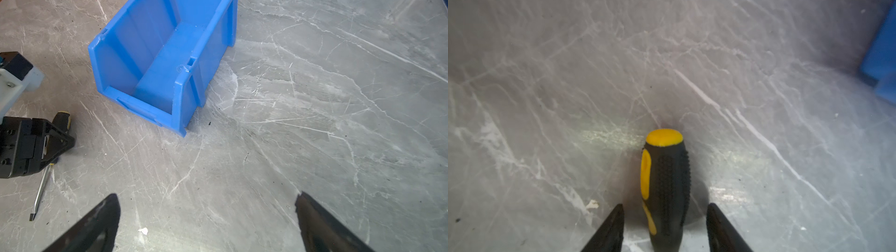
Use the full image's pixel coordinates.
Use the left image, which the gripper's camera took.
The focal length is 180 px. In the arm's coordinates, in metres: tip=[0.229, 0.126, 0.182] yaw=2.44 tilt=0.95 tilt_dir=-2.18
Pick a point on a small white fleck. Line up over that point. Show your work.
Small white fleck: at (142, 231)
Spot straight below the gripper: (222, 199)
Offset right in the image ~ -0.111 m
Offset up in the image ~ -0.036 m
Image right, in the arm's axes = (cos(yaw), sin(yaw)) = (cos(2.44), sin(2.44)) = (-0.764, 0.645)
Image up, in the arm's axes = (-sin(yaw), cos(yaw)) = (-0.645, -0.764)
Move = offset right * image right + offset up * image up = -0.111 * (-0.764, 0.645) + (-0.036) * (-0.645, -0.764) = (0.108, -0.044) m
Goal = tip + move = (0.229, 0.126) + (0.108, -0.044) = (0.337, 0.082) m
Distance to move = sqrt(0.108**2 + (-0.044)**2) = 0.117 m
Already lined up (within 0.02 m)? 0.117 >= 0.02, so no
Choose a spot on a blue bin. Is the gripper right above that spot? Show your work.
Blue bin: at (138, 37)
Spot straight below the gripper: (222, 199)
Offset right in the image ~ -0.132 m
Offset up in the image ~ 0.235 m
Image right, in the arm's axes = (cos(yaw), sin(yaw)) = (cos(2.44), sin(2.44)) = (-0.764, 0.645)
Image up, in the arm's axes = (-sin(yaw), cos(yaw)) = (-0.645, -0.764)
Move = offset right * image right + offset up * image up = -0.132 * (-0.764, 0.645) + 0.235 * (-0.645, -0.764) = (-0.051, -0.265) m
Goal = tip + move = (0.229, 0.126) + (-0.051, -0.265) = (0.178, -0.139) m
Distance to move = sqrt((-0.051)**2 + (-0.265)**2) = 0.270 m
Lined up (within 0.02 m)? 0.270 >= 0.02, so no
